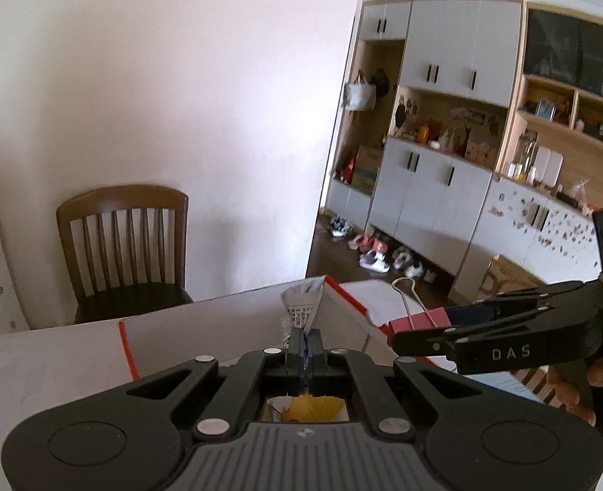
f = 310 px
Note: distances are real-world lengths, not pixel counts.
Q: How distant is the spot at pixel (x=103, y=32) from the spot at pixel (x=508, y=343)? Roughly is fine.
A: 109 centimetres.
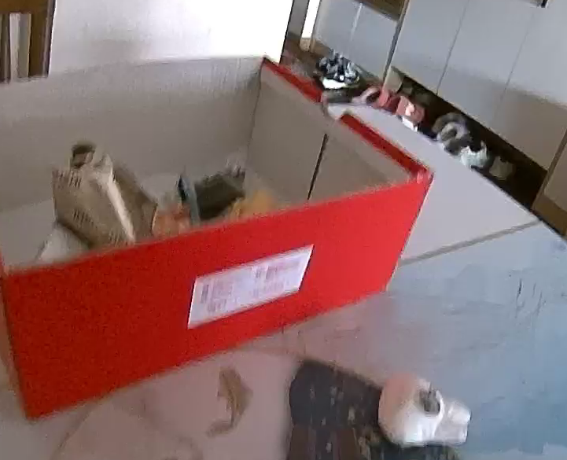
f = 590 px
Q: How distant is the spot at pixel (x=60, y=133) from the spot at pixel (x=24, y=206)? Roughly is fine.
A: 7 centimetres.
